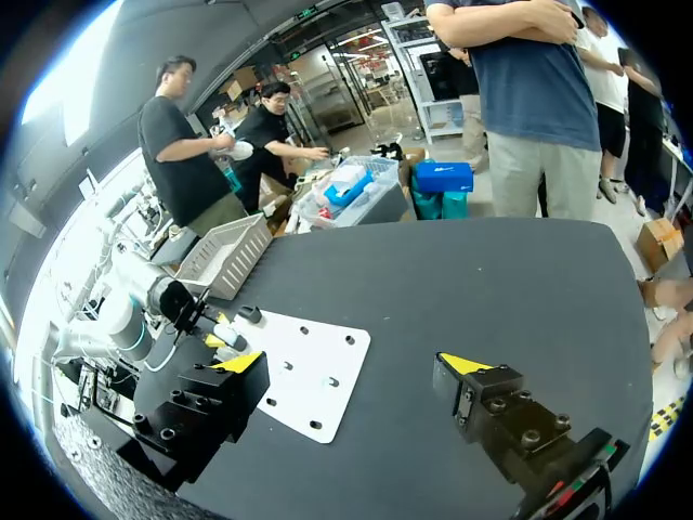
how far away is pixel (420, 237) from the camera in this shot
(Unit: cm) Return JSON. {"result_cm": 38.3}
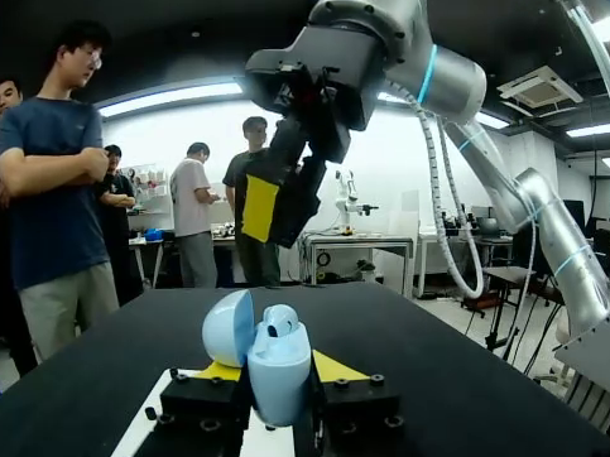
how far away is pixel (297, 273) from the camera in this shot
(Unit: cm) Return JSON. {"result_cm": 318.9}
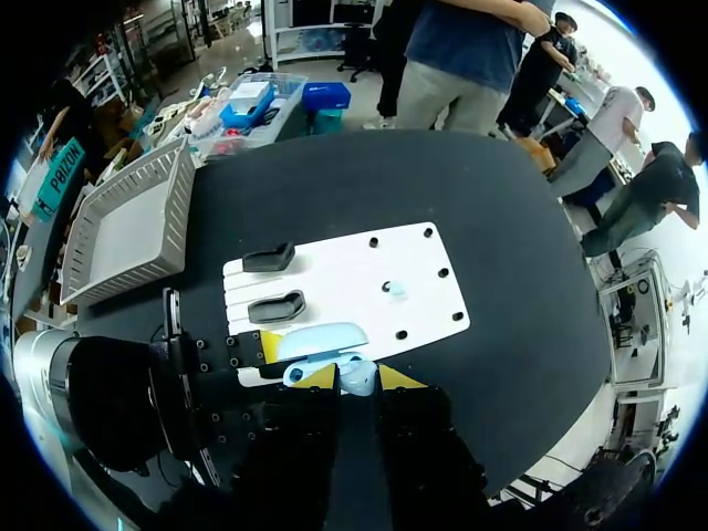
how far away is pixel (365, 238) from the camera in this shot
(Unit: cm) Return JSON. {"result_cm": 30.1}
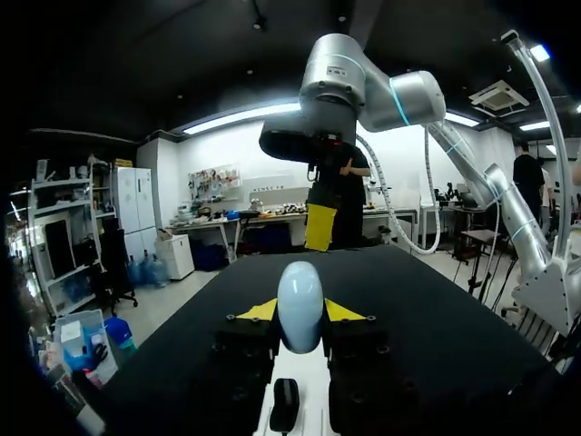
how far away is pixel (154, 172) from the camera in this shot
(Unit: cm) Return JSON. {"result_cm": 269.0}
